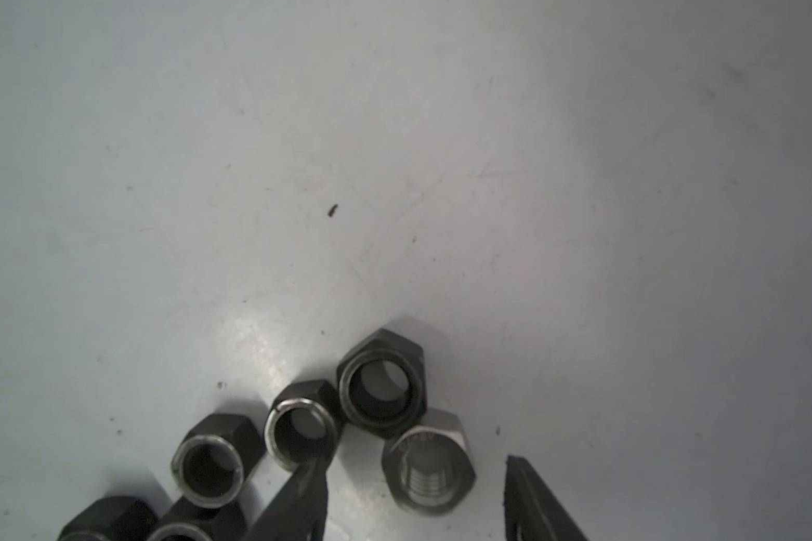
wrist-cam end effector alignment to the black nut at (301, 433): Left by 3 centimeters, up by 0 centimeters.
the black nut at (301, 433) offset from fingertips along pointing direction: 1 centimeter.
